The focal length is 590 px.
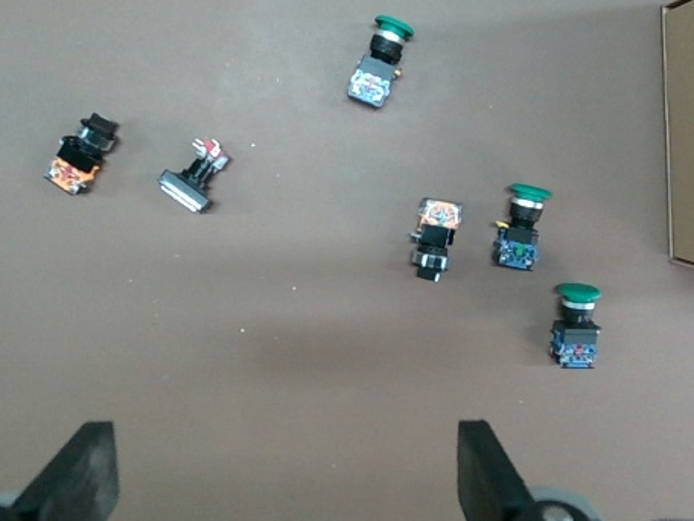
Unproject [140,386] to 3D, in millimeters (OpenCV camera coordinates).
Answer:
(-209, 127, 596)

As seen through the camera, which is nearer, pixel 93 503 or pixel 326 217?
pixel 93 503

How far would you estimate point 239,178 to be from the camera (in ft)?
1.849

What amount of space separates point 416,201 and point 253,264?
0.558 feet

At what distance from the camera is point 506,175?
0.571m

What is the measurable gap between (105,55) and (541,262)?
466mm

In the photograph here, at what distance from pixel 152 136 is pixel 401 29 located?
0.254 metres

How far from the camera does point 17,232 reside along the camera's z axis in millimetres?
566

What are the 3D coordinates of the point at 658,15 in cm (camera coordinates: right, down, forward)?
(29.3, -23.1, 55.0)

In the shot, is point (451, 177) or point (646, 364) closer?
point (451, 177)

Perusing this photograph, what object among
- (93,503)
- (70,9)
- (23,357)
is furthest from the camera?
(23,357)

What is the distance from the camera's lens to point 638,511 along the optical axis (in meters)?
0.632

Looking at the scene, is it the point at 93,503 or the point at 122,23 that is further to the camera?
the point at 122,23

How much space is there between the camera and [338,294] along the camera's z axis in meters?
0.586

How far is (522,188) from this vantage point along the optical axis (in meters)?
0.556

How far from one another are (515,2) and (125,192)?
16.28 inches

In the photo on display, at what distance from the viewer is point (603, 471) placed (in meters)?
0.624

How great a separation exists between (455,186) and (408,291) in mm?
112

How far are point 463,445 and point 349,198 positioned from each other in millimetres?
436

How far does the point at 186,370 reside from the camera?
1.949ft

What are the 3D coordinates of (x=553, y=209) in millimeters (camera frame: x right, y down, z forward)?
(200, -50, 578)

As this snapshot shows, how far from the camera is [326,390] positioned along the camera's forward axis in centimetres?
60.2

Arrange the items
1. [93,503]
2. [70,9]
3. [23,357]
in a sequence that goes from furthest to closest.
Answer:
1. [23,357]
2. [70,9]
3. [93,503]
